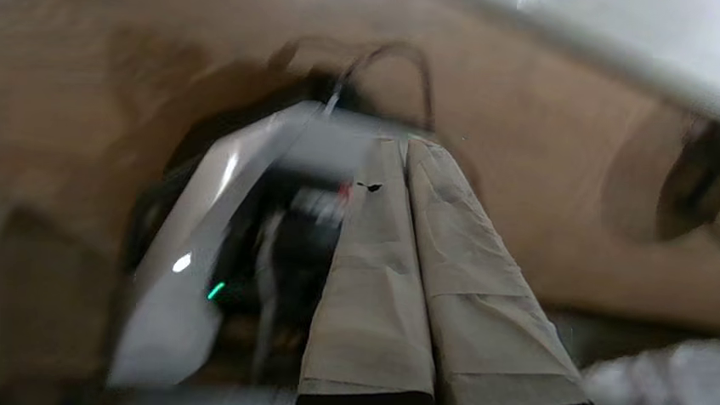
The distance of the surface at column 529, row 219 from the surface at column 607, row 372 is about 39.1 centimeters.
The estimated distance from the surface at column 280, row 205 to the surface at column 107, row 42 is 40.1 centimeters.
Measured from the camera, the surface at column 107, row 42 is 90.0 centimeters away.
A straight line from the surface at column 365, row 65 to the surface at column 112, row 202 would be 54.4 centimeters long.
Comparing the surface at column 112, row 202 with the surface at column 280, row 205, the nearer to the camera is the surface at column 280, row 205.
